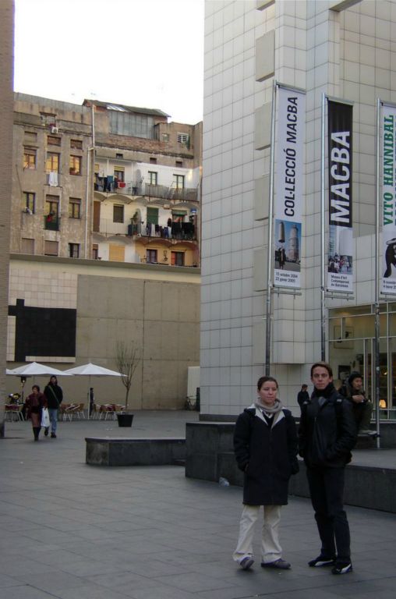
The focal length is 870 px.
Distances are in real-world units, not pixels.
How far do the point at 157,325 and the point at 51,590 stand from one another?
46.3 m

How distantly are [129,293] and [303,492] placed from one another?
132ft

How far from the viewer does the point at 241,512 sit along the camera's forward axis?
11750 millimetres

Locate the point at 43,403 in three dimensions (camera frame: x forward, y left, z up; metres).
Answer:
(25.19, 4.46, -3.00)

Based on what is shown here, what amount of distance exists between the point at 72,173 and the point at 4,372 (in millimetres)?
36847

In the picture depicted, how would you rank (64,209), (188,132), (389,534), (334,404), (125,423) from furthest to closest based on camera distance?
1. (188,132)
2. (64,209)
3. (125,423)
4. (389,534)
5. (334,404)

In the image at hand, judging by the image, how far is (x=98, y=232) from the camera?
6512 cm

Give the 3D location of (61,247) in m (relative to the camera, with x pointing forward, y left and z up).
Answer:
(60.22, 9.37, 3.57)

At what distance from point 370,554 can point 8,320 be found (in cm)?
4142

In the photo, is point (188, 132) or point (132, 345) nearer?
point (132, 345)

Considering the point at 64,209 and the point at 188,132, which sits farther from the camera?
the point at 188,132

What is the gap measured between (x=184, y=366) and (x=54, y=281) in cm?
986

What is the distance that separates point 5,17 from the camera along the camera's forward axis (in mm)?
26578

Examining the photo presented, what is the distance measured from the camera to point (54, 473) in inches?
631

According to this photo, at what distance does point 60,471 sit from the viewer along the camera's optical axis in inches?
642

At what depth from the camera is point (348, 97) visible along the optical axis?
35156 millimetres

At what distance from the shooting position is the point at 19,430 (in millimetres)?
31094

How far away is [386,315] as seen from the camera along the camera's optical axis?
3234cm

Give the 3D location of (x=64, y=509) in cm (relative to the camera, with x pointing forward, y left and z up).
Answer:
(1159, 177, -278)

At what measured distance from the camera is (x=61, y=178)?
60.1m

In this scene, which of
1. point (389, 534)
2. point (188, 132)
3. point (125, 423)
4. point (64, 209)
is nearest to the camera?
point (389, 534)

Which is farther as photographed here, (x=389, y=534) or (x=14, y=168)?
(x=14, y=168)

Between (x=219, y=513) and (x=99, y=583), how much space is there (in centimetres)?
432
